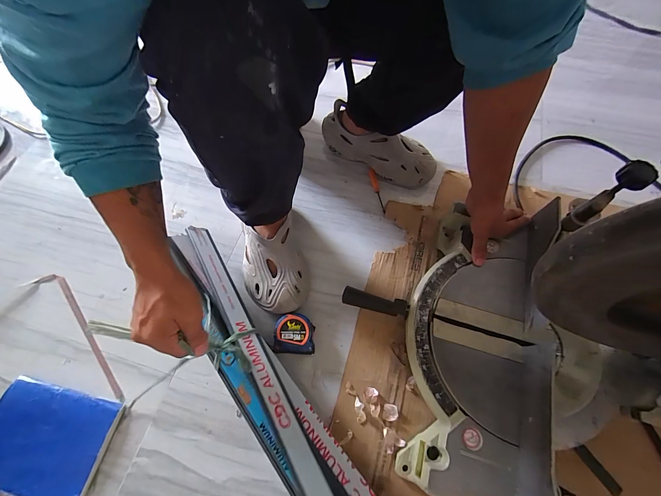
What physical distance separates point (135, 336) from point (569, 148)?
89.3 centimetres

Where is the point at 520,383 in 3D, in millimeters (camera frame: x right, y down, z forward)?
(281, 199, 437)

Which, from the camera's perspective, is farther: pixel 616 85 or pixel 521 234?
pixel 616 85

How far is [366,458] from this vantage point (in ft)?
1.497

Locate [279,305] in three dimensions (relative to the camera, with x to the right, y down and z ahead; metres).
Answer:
(-0.088, 0.099, 0.512)

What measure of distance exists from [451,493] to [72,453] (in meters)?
0.561

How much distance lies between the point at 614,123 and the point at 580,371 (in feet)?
3.090

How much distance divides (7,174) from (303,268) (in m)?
0.782

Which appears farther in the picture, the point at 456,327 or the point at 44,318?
the point at 44,318

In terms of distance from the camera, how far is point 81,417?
18.79 inches

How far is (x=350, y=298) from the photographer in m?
0.508

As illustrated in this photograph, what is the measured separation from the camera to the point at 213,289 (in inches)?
18.83

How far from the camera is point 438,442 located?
417 mm

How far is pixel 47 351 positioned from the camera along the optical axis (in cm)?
54.7

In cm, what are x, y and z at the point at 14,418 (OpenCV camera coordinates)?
(-50.9, 27.5, 47.9)

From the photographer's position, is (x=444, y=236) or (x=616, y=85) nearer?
(x=444, y=236)

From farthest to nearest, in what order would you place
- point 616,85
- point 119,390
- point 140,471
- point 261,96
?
point 616,85 → point 119,390 → point 140,471 → point 261,96

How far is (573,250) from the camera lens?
0.700 feet

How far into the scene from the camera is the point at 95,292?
57.2cm

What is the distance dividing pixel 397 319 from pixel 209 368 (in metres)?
0.340

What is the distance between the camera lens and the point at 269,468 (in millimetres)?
445

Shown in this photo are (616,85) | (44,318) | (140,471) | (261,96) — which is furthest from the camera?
(616,85)

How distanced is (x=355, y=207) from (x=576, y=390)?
0.470 meters
